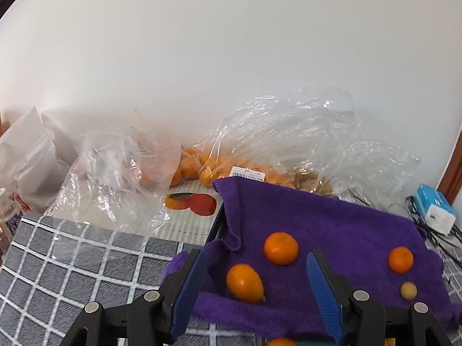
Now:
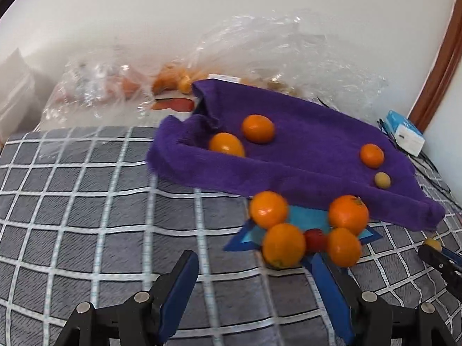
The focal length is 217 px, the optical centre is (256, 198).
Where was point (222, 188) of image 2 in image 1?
[237, 326]
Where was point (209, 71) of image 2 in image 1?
[232, 162]
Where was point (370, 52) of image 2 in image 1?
[401, 123]
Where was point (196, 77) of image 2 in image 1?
[218, 171]
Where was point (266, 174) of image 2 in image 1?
[282, 322]
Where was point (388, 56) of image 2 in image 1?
[419, 125]
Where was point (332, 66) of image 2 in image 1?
[363, 150]
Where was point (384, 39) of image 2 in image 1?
[414, 106]
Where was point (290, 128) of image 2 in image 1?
[316, 236]
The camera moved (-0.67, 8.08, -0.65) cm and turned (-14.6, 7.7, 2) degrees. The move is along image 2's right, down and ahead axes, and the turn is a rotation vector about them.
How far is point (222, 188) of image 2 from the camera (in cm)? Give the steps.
In image 1: (237, 326)
Lens distortion: too large to triangulate
Depth ≈ 19.6 cm
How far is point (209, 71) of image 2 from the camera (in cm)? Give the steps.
In image 1: (232, 162)
Lens distortion: too large to triangulate
Depth ≈ 33.1 cm
